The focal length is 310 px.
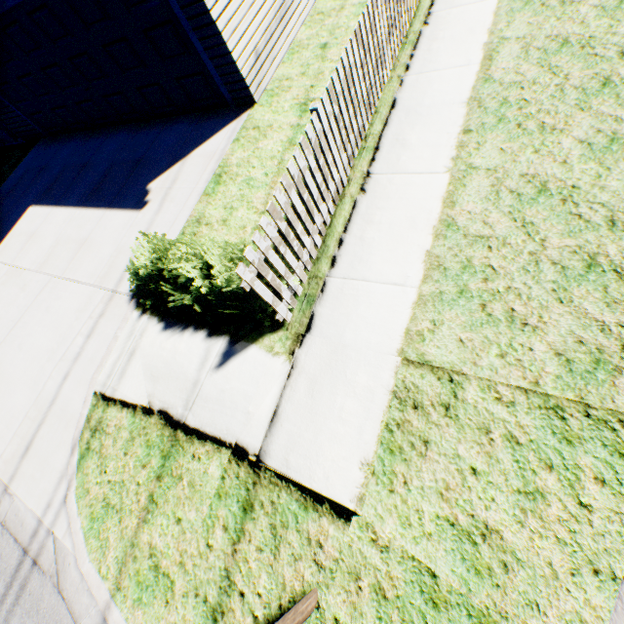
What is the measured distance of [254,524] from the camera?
3.14 metres

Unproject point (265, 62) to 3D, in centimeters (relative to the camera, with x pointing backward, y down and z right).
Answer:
(-693, -554, -103)

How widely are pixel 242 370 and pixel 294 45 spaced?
800 centimetres

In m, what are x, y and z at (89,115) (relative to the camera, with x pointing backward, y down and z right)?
(-9.42, -5.93, -6.73)

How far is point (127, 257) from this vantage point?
6168 millimetres

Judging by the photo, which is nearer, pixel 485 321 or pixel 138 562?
pixel 485 321

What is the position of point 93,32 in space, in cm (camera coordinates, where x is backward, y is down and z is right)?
(-680, -609, -477)

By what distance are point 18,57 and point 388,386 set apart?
12.4 m

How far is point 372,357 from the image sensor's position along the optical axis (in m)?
3.44

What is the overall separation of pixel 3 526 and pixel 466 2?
11215 mm

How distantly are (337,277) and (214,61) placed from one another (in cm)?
571

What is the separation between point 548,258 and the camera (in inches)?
127

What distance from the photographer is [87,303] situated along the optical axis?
19.6ft

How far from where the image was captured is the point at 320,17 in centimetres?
768

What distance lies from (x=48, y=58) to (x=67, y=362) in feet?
26.7

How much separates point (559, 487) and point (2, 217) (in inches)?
553

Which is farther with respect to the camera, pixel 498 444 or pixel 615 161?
pixel 615 161

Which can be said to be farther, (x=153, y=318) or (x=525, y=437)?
(x=153, y=318)

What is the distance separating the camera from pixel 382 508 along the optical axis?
2.81m

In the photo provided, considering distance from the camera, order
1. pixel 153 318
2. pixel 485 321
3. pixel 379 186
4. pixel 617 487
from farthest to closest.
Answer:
pixel 153 318
pixel 379 186
pixel 485 321
pixel 617 487

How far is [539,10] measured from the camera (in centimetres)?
485

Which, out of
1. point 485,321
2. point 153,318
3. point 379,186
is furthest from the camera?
point 153,318

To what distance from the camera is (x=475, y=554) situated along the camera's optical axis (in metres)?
2.46
